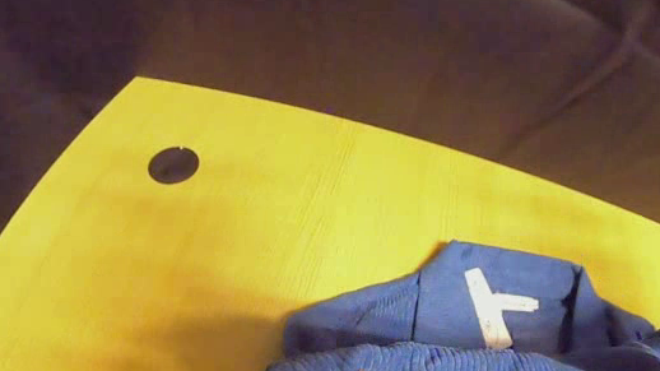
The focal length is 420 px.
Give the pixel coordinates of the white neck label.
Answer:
(496, 305)

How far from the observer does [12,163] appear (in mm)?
496

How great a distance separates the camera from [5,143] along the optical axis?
0.472 m

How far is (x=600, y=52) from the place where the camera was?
286 mm

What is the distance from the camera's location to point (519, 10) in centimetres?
29.1

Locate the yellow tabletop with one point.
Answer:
(94,302)

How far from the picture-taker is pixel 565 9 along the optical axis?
26.9 centimetres

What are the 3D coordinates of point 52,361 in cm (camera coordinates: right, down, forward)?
(-26.8, 17.8, 28.8)

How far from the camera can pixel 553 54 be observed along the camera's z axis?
313 mm

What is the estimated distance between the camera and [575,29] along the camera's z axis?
0.921ft

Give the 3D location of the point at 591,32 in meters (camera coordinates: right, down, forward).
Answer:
(0.219, -0.157, 0.274)

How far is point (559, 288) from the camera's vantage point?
0.357 m
